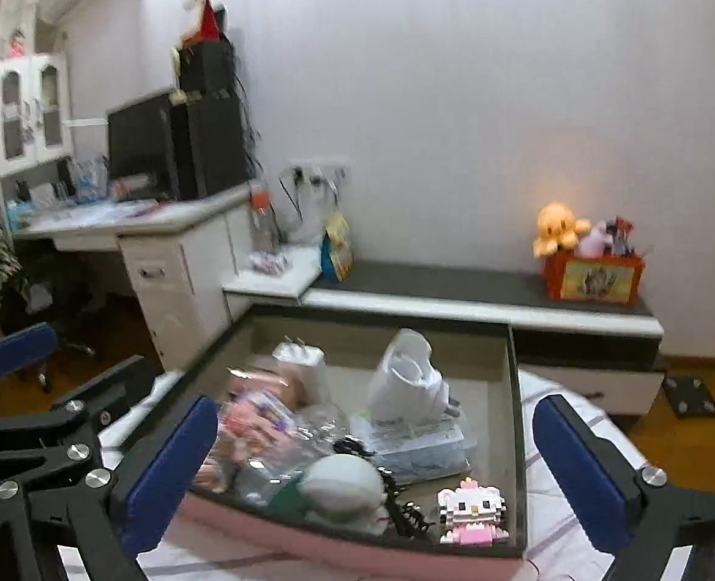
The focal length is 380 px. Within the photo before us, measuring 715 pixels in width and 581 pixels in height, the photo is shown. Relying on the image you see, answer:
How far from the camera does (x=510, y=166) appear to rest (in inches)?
45.55

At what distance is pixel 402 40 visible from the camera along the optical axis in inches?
42.22

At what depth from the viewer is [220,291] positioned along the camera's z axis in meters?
1.247

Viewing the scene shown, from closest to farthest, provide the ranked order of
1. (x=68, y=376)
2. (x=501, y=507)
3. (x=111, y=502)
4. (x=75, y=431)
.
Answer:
(x=111, y=502) < (x=75, y=431) < (x=501, y=507) < (x=68, y=376)

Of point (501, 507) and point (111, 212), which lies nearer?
point (501, 507)

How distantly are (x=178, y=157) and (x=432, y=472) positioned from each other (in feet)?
4.120

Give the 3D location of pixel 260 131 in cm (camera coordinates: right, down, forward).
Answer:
(-38.5, -62.3, 135.9)

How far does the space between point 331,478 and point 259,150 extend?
1.422m

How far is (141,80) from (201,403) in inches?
77.53

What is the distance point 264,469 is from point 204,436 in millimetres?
136

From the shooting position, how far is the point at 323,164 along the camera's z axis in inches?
53.12

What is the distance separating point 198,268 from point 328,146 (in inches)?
24.98

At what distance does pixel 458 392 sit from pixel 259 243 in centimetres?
123.0

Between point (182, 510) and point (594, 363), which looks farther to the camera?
point (594, 363)

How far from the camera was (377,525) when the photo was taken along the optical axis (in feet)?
0.619

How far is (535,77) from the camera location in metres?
0.997

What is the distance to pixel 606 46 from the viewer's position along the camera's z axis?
33.74 inches

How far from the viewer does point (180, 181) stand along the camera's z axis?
1.170 m

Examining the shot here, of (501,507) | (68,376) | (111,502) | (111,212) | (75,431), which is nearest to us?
(111,502)

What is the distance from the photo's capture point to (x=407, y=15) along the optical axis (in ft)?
3.365

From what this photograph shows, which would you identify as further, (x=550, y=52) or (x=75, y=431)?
(x=550, y=52)

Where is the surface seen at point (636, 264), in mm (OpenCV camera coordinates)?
(879, -82, 957)

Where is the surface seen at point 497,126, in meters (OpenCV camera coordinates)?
(0.461, -0.547, 1.112)
